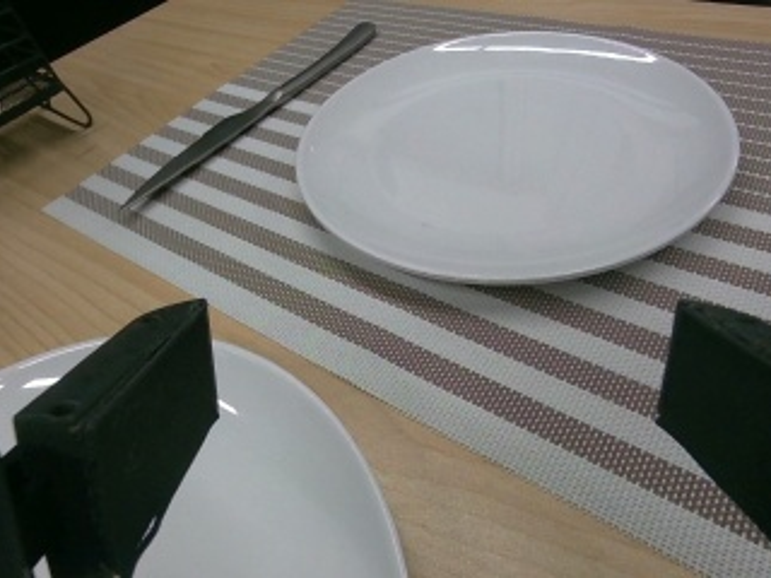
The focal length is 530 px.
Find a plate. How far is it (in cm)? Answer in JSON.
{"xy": [514, 150], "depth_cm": 26.0}
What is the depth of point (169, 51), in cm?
42.3
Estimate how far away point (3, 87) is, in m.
0.335
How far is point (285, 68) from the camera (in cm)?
36.9
